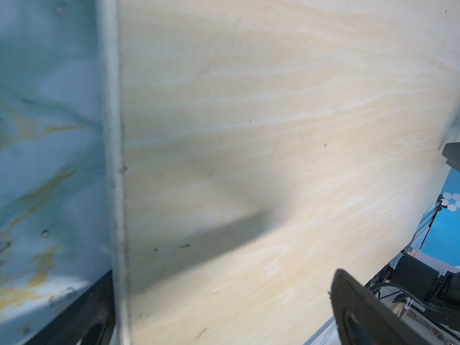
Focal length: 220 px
Query: Distance from the end of the fingers to the plywood board @ (291, 93), please. Answer in cm.
Result: 8.0 centimetres.
